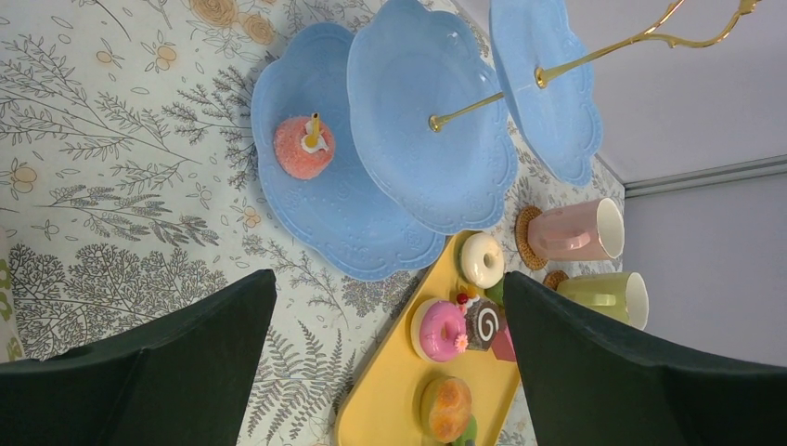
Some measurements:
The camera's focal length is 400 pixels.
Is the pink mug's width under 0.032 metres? no
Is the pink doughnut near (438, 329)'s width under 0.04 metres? no
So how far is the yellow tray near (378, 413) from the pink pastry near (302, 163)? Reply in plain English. Around 0.252 metres, point to point.
